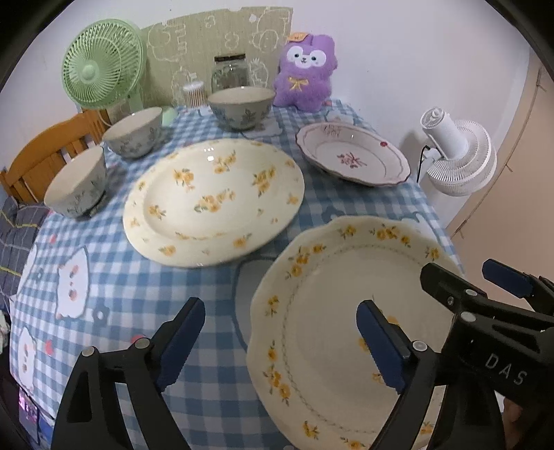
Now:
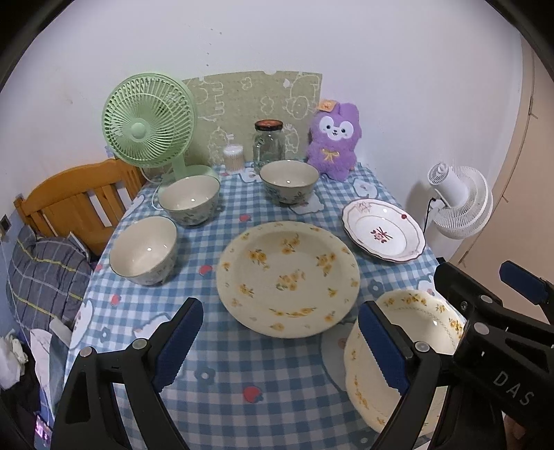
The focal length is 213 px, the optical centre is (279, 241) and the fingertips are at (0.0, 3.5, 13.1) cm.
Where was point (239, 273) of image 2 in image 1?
[154, 193]
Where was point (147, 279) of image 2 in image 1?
[68, 207]
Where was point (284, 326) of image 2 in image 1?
[176, 250]
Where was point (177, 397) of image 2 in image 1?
[76, 339]
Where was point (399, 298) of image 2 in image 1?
[365, 229]
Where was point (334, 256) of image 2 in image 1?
[275, 171]
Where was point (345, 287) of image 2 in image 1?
[279, 205]
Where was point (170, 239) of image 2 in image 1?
[92, 163]
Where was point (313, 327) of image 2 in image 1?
[214, 254]
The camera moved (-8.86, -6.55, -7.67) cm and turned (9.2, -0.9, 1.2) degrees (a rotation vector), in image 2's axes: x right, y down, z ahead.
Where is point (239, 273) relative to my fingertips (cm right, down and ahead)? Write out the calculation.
Match in image 1: (154, 193)
Lens distortion: too large to triangulate
Depth by eye ~ 30.7 cm
Right of the camera = (x - centre x) * depth / focal length = (239 - 279) * 30.7 / 213 = -5.8 cm
Down from the camera = (y - centre y) * depth / focal length = (273 - 241) * 30.7 / 213 = 4.6 cm
From the fingertips = (right, down, depth) - fingertips = (-5.8, 4.6, 30.7) - (0.0, 3.5, 13.1) = (-5.8, 1.1, 17.6) cm
Would the fingertips close on that exact spot? no
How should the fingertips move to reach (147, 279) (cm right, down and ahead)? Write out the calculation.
Match in image 1: (68, 207)
Lens distortion: too large to triangulate
Depth by eye ~ 25.9 cm
Right of the camera ~ -18.9 cm
Down from the camera ~ 5.4 cm
From the fingertips = (right, down, depth) - fingertips = (-18.9, 5.4, 25.9) - (0.0, 3.5, 13.1) = (-18.9, 1.9, 12.8) cm
Would the fingertips close on that exact spot? no
